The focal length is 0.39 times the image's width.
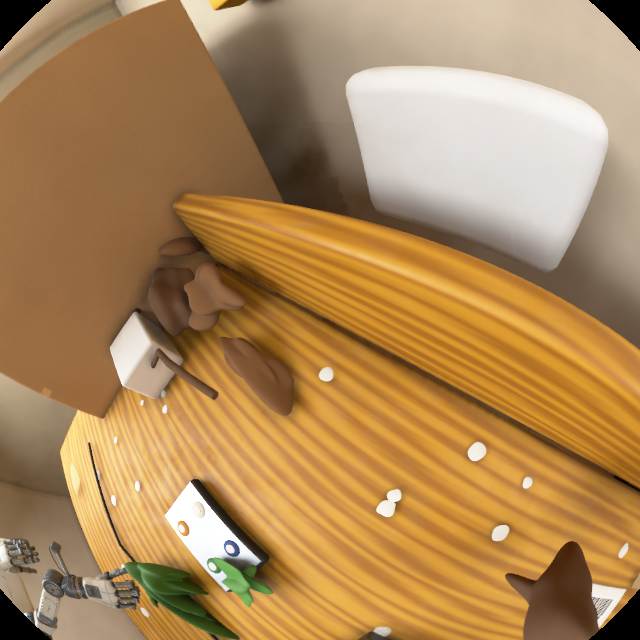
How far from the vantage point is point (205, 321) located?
506mm

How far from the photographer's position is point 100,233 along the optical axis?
1.357 feet

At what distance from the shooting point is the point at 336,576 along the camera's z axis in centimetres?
25.8

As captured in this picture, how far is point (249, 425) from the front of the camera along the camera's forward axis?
442mm

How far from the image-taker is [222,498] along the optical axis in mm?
376

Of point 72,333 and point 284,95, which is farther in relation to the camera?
point 284,95

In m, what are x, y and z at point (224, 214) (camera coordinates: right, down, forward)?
(-0.167, -0.185, 0.393)

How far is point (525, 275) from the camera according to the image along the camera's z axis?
0.747 meters

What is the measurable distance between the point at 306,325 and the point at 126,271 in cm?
49.4

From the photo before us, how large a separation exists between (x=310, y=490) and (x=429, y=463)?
0.651ft

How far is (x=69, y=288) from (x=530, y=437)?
1.001m

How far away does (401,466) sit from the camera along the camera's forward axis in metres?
0.336

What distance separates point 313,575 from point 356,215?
1.314 metres

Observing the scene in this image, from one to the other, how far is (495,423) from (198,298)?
607 millimetres

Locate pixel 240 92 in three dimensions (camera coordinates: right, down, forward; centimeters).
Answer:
(-36.9, -105.7, 78.9)

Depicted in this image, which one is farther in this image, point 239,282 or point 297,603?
point 239,282

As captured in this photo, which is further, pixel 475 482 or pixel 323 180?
pixel 323 180

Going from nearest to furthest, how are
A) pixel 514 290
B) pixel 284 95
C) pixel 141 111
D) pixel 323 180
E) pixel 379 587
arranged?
pixel 514 290, pixel 379 587, pixel 141 111, pixel 284 95, pixel 323 180

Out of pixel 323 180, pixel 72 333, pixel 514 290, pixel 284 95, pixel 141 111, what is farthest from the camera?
pixel 323 180

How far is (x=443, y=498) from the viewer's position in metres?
0.288

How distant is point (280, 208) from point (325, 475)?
0.425m

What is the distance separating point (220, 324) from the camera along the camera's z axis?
1.946ft

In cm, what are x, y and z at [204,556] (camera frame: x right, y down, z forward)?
(-22.0, 45.0, 29.1)
